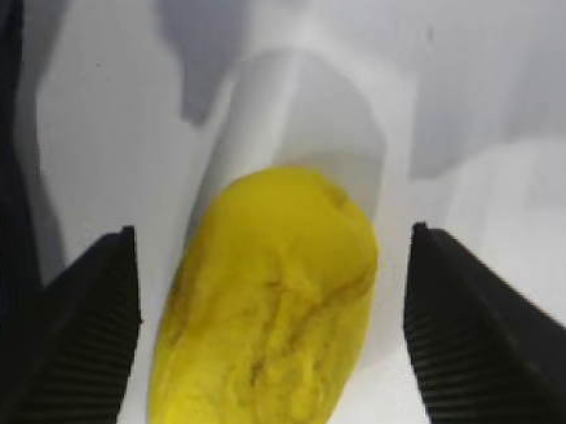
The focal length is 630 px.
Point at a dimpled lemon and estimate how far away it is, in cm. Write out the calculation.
Position in the image: (266, 316)
Opposite edges: (173, 287), (356, 360)
Size in the image = sqrt((356 - 173)**2 + (360 - 287)**2) = 197 px
Actual size ~ 4.1 cm
Depth = focal length * actual size / size in the image = 630 * 4.1 / 197 = 13.1 cm
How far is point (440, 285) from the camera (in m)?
0.100
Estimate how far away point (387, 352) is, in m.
0.160
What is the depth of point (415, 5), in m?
0.149
